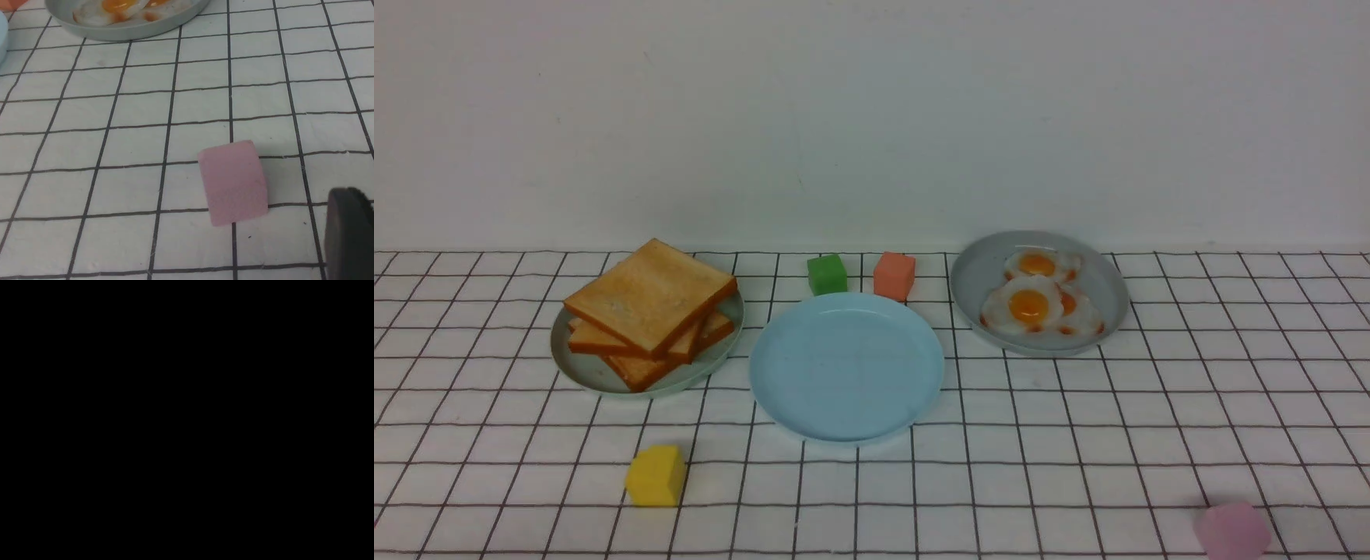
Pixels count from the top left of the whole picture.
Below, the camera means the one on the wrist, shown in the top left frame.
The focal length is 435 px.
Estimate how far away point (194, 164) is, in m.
0.303
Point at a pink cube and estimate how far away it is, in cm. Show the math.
Location: (233, 181)
Edge pixels: (226, 144), (243, 220)
Size in the image = sqrt((243 - 226)^2 + (220 - 144)^2) = 78 px
Real size ≈ 4.7 cm
Depth = focal length * real size / size in the image = 435 * 4.7 / 78 = 26.2 cm
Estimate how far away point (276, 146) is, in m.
0.306
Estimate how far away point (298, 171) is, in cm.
28.9
